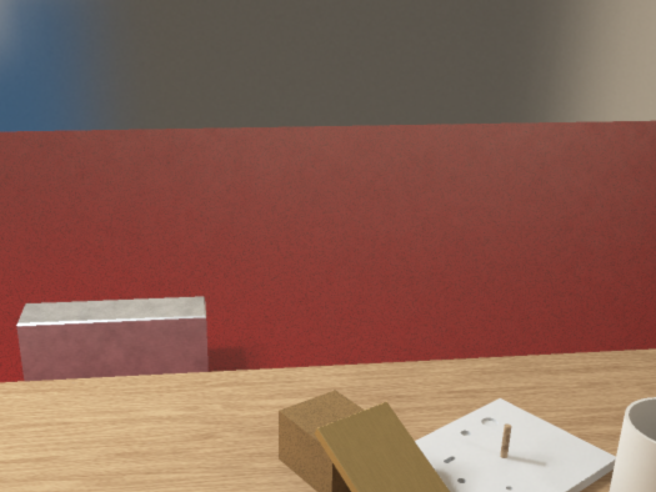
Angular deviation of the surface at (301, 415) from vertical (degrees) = 90
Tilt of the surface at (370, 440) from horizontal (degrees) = 28
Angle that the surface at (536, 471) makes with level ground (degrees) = 0
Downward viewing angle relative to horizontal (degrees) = 20
